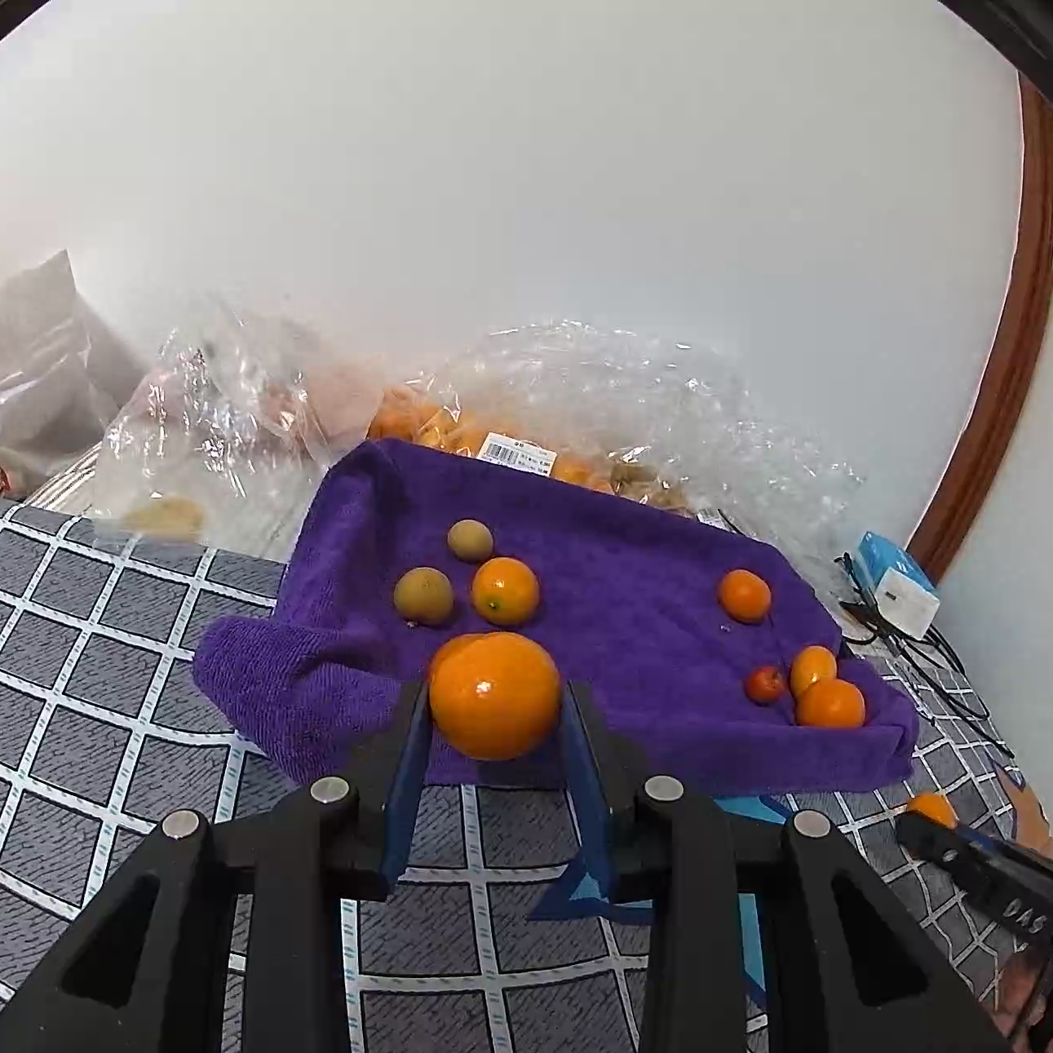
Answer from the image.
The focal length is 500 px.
[request] Sliding the small red fruit seen at [766, 683] toward the orange seen at [495, 694]? Push it left or right, as the camera sees it?
[reply] left
[request] Picture this frame reflected across its horizontal center line. On which side of the orange seen at [495, 694], left or right, does the small red fruit seen at [766, 683] land?
[reply] right
[request] In a nearest-first ordering of the orange seen at [495, 694] and the small red fruit seen at [766, 683] by distance from the camera, would placing the small red fruit seen at [766, 683] first be wrong or correct?
[reply] wrong
